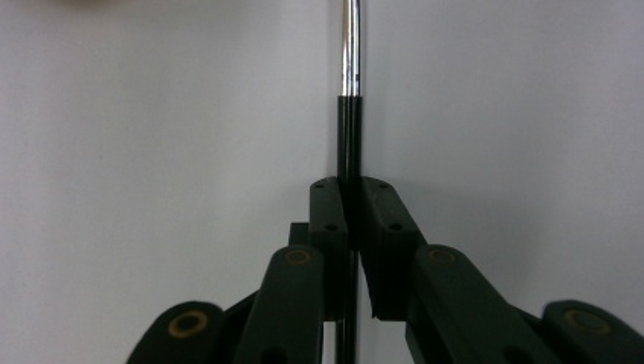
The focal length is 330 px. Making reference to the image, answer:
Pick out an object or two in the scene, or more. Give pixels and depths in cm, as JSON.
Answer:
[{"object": "silver ferrule", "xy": [350, 52], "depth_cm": 10.6}]

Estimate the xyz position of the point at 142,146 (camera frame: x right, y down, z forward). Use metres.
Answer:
(-0.064, -0.013, 0.116)

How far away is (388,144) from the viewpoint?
4.37 inches

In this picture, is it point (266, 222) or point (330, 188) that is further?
point (266, 222)

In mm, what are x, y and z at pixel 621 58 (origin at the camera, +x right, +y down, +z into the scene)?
(93, -38, 101)

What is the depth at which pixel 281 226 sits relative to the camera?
0.391 ft

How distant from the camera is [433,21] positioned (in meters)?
0.103

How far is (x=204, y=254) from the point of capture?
0.403ft

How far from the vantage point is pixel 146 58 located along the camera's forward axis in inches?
4.34

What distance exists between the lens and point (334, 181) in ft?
0.344

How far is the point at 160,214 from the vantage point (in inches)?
4.76

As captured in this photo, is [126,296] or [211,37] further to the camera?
[126,296]

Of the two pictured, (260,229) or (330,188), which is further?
(260,229)

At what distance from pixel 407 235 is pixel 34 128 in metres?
0.134

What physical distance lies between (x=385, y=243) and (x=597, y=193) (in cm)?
9.0

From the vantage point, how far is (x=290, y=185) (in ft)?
0.380

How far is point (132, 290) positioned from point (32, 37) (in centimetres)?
9.6

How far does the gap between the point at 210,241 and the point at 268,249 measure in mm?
22
